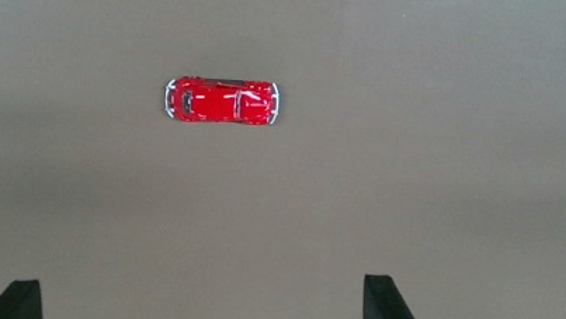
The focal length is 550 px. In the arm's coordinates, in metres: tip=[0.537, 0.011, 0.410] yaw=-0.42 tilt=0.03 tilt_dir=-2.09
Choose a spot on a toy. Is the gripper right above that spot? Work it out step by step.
Toy: pixel (224, 99)
Going straight down, the gripper lands at: (231, 96)
Error right in the picture ≈ -0.008 m
Error up in the picture ≈ -0.002 m
Picture right, in the arm's axes = (cos(yaw), sin(yaw)) = (cos(-0.42), sin(-0.42)) = (0.913, -0.408)
Picture up, in the arm's axes = (-sin(yaw), cos(yaw)) = (0.408, 0.913)
Move = error right × picture right + error up × picture up = -0.008 × (0.913, -0.408) + (-0.002) × (0.408, 0.913) = (-0.008, 0.001) m
Target = tip + move = (0.537, 0.011) + (-0.008, 0.001) = (0.529, 0.012) m
Distance to move = √((-0.008)² + 0.001²) = 0.008 m
Lined up (within 0.02 m)? 0.008 < 0.02, so yes
